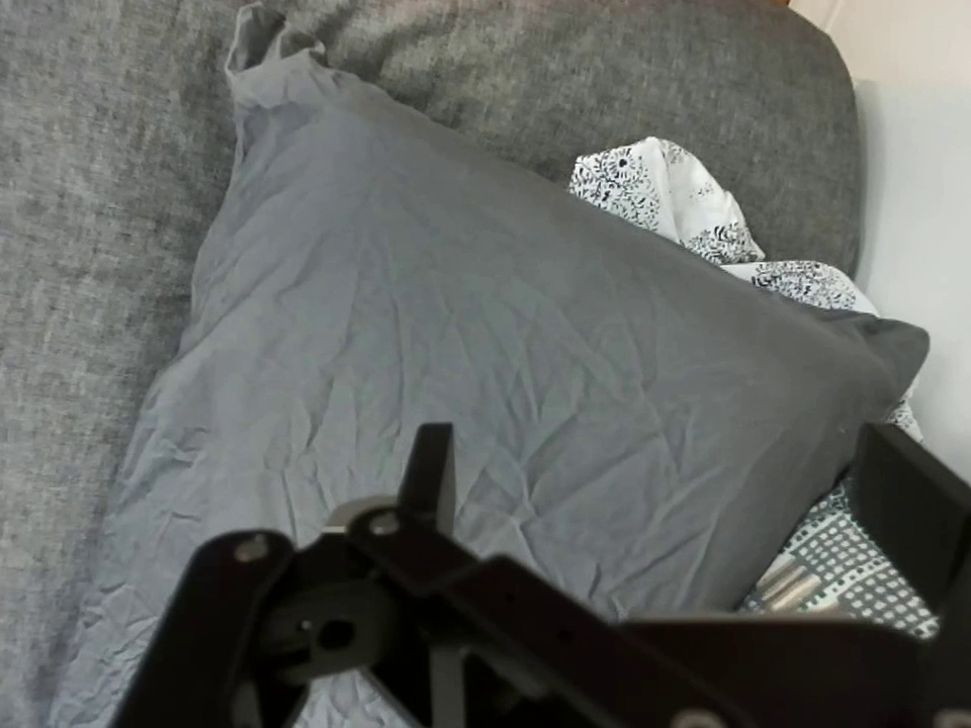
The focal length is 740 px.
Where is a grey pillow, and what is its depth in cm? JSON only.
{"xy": [423, 291], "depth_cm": 35.2}
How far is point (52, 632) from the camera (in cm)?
51.9
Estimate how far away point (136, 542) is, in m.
0.45
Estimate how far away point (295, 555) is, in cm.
11.0
